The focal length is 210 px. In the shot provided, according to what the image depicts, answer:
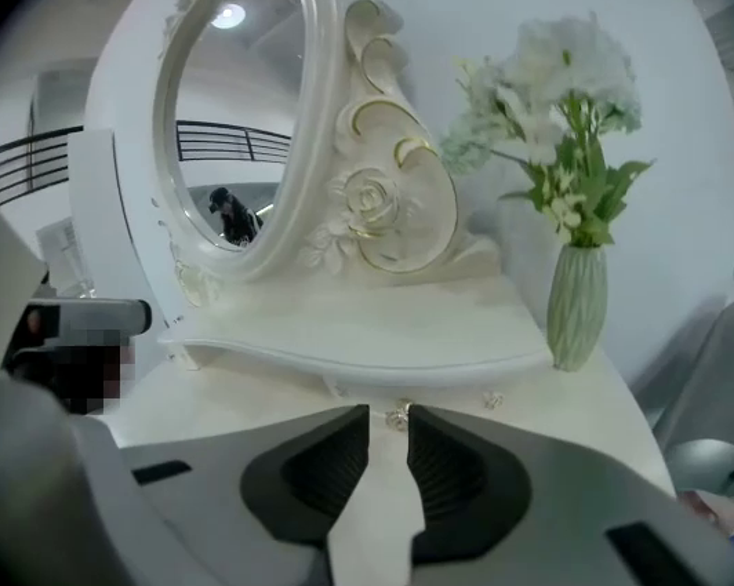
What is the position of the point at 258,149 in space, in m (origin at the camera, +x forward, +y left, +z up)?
(3.237, 2.032, 2.621)

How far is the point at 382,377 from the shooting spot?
11.7 cm

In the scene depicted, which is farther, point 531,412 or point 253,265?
point 253,265

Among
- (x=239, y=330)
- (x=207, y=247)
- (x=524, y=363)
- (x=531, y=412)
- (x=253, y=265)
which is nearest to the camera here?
(x=524, y=363)

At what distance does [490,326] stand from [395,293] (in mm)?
114

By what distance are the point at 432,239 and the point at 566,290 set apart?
0.128 meters

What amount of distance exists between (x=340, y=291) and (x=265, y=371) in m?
0.189

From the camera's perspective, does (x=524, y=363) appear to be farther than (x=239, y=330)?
No

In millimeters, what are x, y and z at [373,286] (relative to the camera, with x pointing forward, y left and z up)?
(246, -7, 8)

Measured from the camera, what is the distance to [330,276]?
0.882 feet

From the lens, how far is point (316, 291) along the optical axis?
0.288 m

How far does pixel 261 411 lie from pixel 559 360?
0.353m

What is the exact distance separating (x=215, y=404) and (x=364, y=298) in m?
0.301

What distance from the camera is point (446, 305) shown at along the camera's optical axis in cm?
16.9

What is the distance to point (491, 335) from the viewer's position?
0.380 feet

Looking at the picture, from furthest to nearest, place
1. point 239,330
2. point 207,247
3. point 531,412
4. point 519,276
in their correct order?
1. point 207,247
2. point 239,330
3. point 519,276
4. point 531,412

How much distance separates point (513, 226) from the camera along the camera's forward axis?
0.539 feet

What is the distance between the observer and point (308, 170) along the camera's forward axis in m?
0.206

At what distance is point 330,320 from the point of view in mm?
212

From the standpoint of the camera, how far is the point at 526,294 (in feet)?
0.585

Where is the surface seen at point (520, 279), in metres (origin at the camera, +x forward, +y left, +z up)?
(0.177, -0.153, 0.015)

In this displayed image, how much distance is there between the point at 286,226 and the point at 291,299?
0.372 feet
